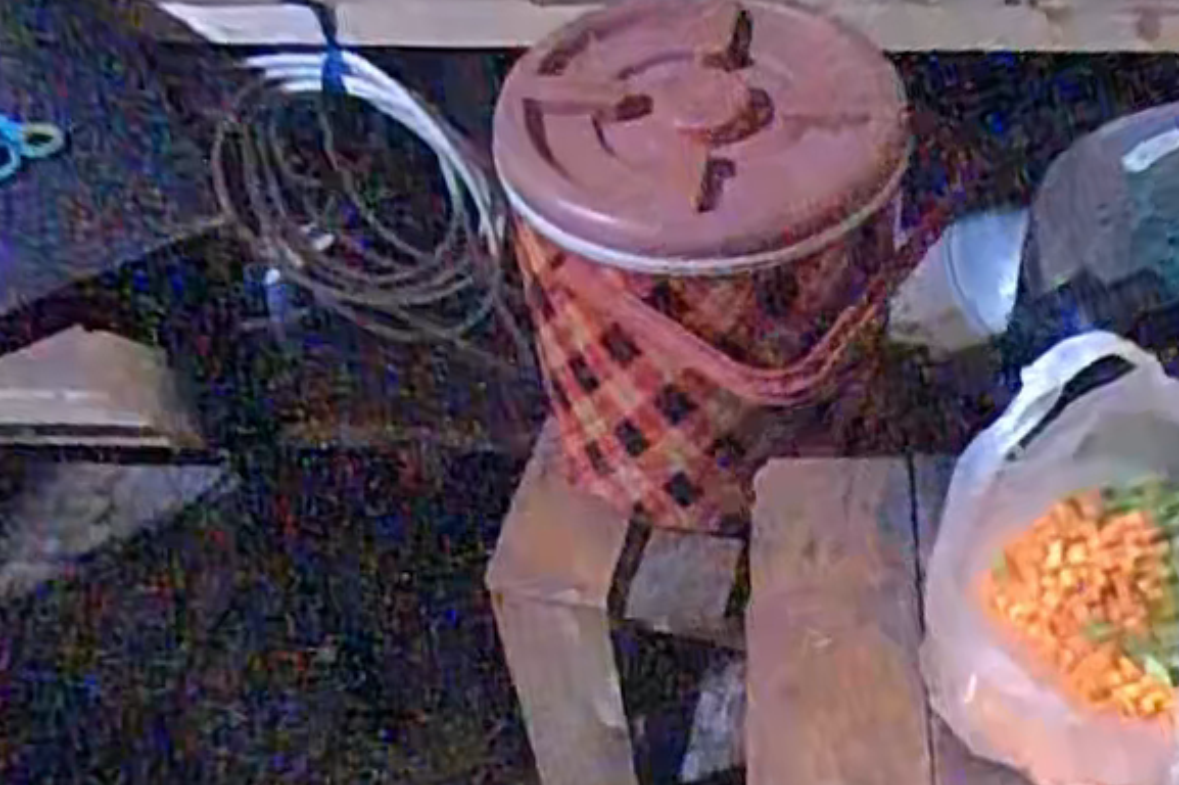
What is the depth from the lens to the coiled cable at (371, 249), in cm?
129.2
